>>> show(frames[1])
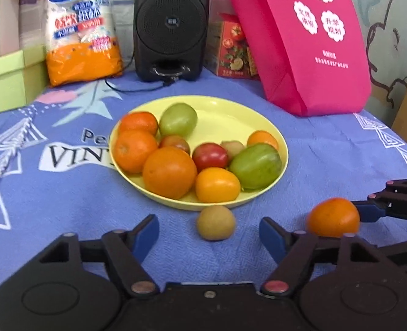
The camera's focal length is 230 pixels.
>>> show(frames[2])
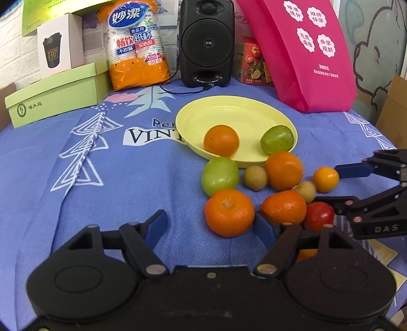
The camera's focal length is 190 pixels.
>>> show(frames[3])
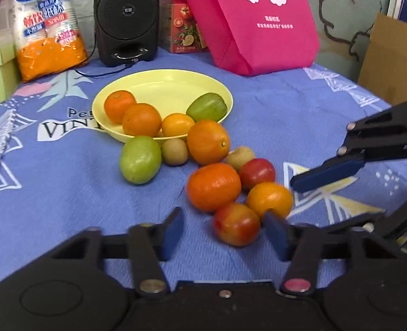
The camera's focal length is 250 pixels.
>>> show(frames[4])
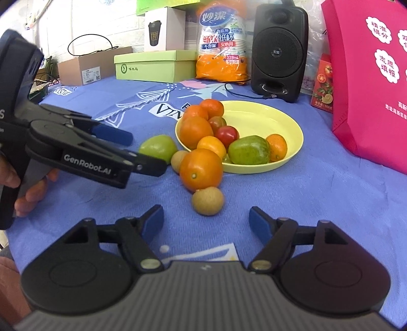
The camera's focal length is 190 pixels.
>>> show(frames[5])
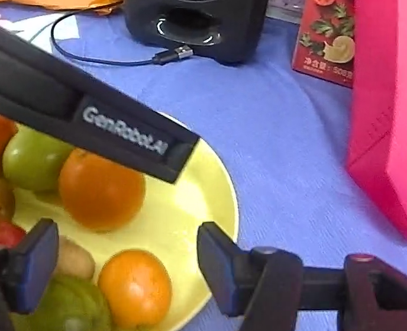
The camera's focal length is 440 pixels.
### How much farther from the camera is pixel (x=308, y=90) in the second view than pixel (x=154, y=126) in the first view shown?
0.116 metres

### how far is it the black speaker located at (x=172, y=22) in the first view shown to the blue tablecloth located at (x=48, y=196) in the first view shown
approximately 0.310 metres

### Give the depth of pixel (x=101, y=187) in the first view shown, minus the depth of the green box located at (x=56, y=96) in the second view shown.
-0.111 metres

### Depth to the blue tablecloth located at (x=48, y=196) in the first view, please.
approximately 0.157 metres

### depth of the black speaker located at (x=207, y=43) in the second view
approximately 0.352 metres

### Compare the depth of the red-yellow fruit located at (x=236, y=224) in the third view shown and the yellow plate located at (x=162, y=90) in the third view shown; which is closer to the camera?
the red-yellow fruit

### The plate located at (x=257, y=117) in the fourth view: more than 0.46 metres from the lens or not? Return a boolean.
false

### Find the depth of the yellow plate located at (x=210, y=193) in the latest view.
approximately 0.233 metres

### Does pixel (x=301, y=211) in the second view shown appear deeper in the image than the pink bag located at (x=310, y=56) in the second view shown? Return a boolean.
false

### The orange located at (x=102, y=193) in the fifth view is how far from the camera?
approximately 0.195 metres

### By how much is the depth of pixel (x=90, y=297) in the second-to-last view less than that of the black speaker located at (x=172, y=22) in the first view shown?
0.278 metres

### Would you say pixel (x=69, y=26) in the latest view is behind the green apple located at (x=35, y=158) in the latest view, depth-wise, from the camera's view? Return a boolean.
true

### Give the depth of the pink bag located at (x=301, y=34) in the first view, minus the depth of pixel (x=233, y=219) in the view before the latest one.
0.155 metres

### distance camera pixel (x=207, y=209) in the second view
approximately 0.148 metres

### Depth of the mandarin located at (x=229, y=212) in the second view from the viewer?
approximately 0.139 metres

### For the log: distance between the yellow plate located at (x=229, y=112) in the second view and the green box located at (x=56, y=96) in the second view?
approximately 0.371 metres

